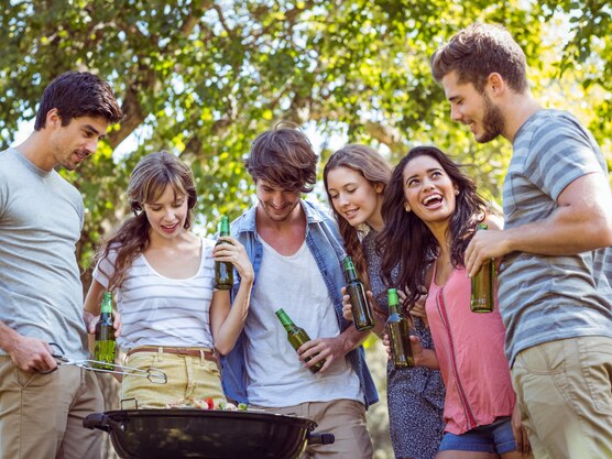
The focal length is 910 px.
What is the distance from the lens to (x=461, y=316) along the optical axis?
11.6ft

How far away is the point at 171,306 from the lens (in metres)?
3.98

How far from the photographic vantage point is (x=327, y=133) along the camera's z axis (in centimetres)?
1084

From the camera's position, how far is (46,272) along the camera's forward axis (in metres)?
3.77

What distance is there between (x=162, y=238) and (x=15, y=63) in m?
5.70

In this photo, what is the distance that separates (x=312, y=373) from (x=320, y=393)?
10cm

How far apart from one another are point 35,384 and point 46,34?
688 cm

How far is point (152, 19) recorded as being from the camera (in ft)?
29.6

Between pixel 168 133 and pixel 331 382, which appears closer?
pixel 331 382

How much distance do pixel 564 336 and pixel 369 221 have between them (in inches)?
65.1

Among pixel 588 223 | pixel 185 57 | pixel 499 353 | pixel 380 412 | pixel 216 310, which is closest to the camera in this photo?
pixel 588 223

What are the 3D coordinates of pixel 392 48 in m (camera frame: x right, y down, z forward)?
(1.00, -2.08, 10.55)

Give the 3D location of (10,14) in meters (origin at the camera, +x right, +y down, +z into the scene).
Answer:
(-3.02, -2.19, 9.35)

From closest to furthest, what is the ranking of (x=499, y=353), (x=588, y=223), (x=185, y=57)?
(x=588, y=223), (x=499, y=353), (x=185, y=57)

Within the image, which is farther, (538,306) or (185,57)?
(185,57)

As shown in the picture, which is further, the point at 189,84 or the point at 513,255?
the point at 189,84

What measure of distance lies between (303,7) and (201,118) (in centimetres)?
171

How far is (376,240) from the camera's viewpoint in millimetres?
4026

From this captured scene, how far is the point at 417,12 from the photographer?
9691 mm

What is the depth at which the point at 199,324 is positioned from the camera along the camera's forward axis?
158 inches

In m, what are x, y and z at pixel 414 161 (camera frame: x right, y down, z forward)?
(0.46, -0.29, 3.89)

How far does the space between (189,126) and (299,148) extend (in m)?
5.90

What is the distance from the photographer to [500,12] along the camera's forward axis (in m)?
10.2
